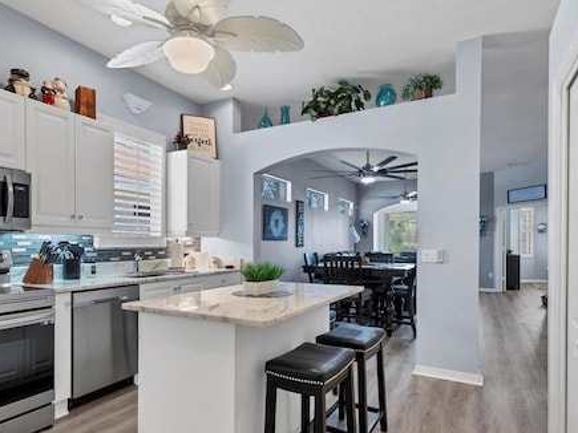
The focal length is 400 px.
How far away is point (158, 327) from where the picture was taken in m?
2.00

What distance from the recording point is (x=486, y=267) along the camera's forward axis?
10.5 m

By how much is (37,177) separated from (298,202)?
16.2 feet

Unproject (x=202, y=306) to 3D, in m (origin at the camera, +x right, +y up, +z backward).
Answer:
(-0.44, -0.45, -1.93)

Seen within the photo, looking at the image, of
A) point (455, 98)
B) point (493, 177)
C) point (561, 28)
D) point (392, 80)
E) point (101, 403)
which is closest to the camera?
point (561, 28)

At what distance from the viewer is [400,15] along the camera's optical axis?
3.37 metres

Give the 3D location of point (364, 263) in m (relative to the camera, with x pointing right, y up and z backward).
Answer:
(1.16, -0.75, -6.32)

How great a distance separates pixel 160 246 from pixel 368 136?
2565 mm

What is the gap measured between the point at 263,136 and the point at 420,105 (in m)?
1.76

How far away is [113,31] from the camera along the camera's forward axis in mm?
3402

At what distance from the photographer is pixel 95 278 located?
3.43m

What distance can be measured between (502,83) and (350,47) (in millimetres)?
2150

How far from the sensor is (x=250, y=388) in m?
1.88

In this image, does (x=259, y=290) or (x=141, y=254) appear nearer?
(x=259, y=290)

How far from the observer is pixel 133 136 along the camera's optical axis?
12.9 ft

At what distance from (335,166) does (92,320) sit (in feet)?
22.3

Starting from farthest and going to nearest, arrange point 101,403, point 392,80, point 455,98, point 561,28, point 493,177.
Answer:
point 493,177 > point 392,80 > point 455,98 > point 101,403 > point 561,28

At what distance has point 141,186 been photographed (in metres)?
4.05

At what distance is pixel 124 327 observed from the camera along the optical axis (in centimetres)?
312

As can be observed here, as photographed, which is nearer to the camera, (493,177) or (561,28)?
(561,28)

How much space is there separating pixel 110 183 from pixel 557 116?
3322 millimetres

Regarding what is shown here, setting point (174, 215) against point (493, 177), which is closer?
point (174, 215)

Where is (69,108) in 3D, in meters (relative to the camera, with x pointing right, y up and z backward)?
(-1.88, 0.93, -3.29)
